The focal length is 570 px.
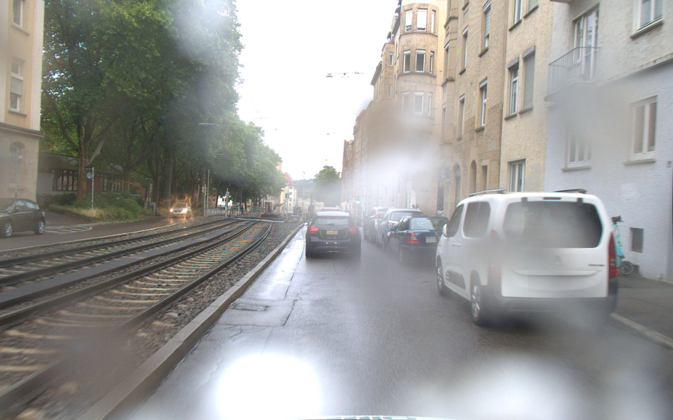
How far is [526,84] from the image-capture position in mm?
20031

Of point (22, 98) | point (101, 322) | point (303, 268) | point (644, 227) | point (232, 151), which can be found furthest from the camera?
point (232, 151)

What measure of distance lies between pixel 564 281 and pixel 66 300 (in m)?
7.04

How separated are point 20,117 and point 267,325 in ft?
93.5

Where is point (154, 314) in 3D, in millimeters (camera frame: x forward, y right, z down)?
(7659, -2544, 1388)

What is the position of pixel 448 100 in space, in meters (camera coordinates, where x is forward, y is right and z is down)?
(30.89, 5.84, -5.54)

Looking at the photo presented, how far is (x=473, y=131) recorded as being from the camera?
26551 mm

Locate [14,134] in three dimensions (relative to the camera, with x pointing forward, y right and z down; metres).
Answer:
(29.13, -16.83, -3.55)

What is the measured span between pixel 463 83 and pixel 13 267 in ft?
73.2

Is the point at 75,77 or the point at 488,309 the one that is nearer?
the point at 488,309

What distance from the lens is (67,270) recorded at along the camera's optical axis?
11.9 meters

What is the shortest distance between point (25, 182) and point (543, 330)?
101 feet

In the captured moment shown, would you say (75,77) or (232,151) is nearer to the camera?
(75,77)

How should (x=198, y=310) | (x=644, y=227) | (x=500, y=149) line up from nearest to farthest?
(x=198, y=310) < (x=644, y=227) < (x=500, y=149)

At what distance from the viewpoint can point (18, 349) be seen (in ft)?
19.6

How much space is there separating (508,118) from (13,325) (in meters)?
18.4

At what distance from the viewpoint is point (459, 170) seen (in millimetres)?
30130

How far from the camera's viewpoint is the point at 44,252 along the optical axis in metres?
15.5

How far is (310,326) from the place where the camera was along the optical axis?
7.29 metres

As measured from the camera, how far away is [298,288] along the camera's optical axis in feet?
35.4

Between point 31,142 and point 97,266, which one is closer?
point 97,266

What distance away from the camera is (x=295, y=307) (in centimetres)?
879

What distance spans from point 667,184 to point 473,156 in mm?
15054
